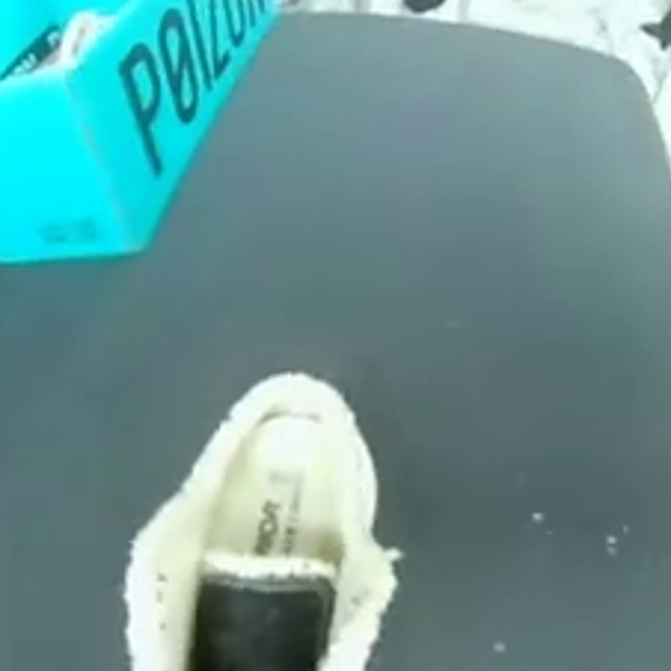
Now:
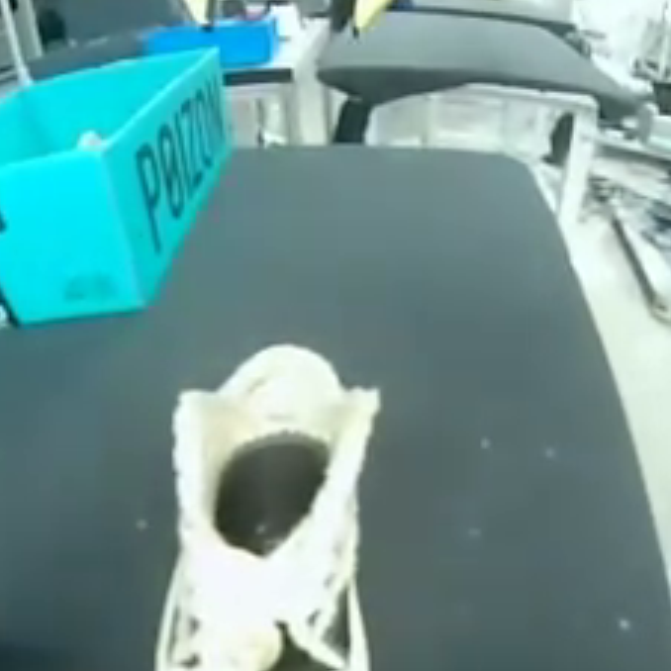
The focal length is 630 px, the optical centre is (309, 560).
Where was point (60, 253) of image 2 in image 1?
[29, 195]
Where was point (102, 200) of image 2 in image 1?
[71, 135]
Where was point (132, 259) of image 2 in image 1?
[118, 199]
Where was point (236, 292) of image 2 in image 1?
[255, 235]
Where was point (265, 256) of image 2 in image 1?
[298, 180]
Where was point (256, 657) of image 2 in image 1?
out of view
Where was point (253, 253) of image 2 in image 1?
[283, 174]
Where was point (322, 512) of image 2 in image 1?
out of view
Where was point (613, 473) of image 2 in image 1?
out of view
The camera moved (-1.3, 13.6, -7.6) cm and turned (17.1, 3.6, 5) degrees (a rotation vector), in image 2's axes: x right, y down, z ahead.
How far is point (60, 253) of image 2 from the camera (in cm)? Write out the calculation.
Same point in image 1: (29, 195)
Lens distortion: too large to triangulate
Estimated depth ≈ 44.1 cm
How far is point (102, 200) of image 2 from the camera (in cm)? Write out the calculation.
Same point in image 1: (71, 135)
Lens distortion: too large to triangulate
Estimated depth ≈ 40.1 cm
